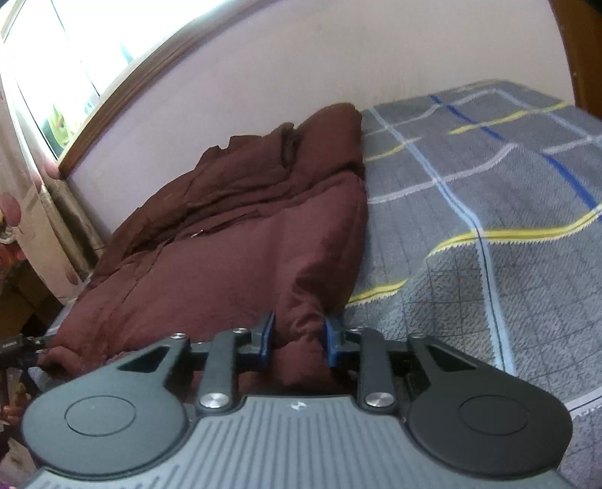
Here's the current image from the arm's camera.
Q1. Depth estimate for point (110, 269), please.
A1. Roughly 433 millimeters from the viewpoint.

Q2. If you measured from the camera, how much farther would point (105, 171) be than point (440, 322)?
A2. I'd say 625 millimeters.

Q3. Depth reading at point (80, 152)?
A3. 694 millimeters, roughly.

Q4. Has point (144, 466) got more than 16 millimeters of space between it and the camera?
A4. yes

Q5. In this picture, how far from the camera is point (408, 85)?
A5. It's roughly 544 millimeters from the lens.

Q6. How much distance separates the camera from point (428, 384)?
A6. The camera is 61 millimeters from point (428, 384).

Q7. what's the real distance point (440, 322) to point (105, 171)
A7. They're about 1023 millimeters apart.

